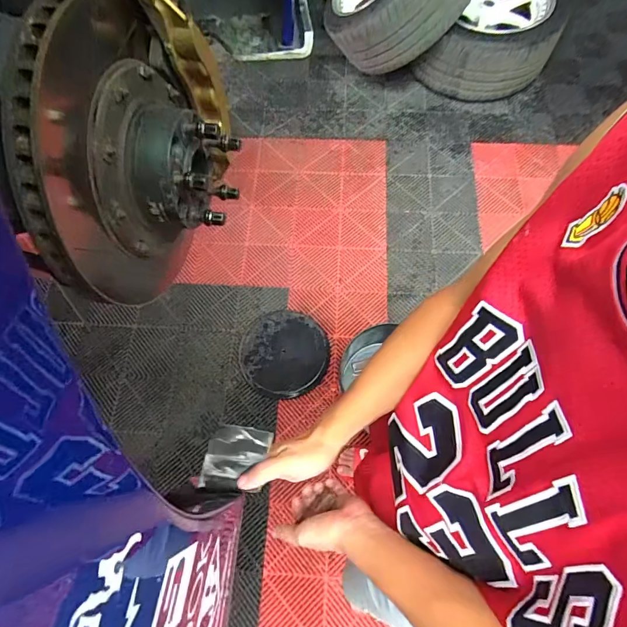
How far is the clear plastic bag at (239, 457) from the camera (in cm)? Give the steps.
Opposite edges: (245, 426), (227, 490)
Real span ≈ 7.7 cm
Apparent span = √((245 - 227)² + (490 - 426)²) = 66 px
Focal length ≈ 390 px
Depth = focal length × real span / apparent span = 390 × 7.7 / 66 = 45.5 cm
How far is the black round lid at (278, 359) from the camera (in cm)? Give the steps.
Opposite edges: (238, 354), (330, 354)
Real span ≈ 34.0 cm
Apparent span = 330 - 238 = 92 px
Depth = focal length × real span / apparent span = 390 × 34.0 / 92 = 144.1 cm
